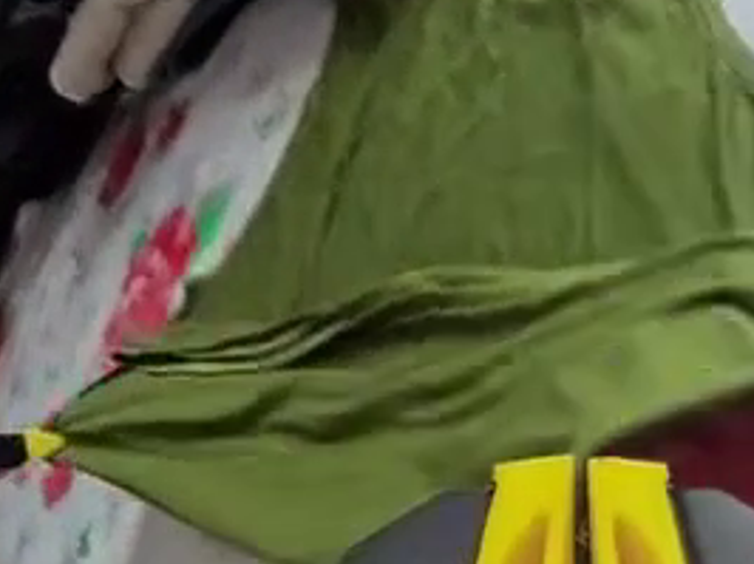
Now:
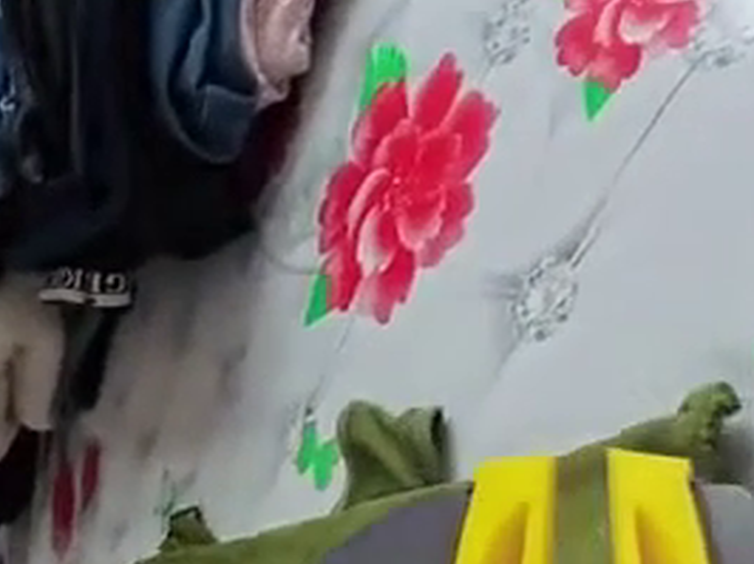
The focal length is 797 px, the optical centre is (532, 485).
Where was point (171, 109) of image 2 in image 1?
out of view
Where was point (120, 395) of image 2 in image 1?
[236, 50]
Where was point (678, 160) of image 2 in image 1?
out of view
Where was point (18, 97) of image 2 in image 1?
out of view
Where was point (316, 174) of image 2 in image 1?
out of view
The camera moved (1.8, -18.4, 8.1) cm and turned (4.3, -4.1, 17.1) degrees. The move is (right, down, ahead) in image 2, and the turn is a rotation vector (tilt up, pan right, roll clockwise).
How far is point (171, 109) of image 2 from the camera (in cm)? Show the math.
In image 1: out of view, so can't triangulate
Estimated depth ≈ 36.1 cm
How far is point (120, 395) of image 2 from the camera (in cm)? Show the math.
In image 1: (236, 50)
Lens distortion: too large to triangulate
Estimated depth ≈ 60.8 cm
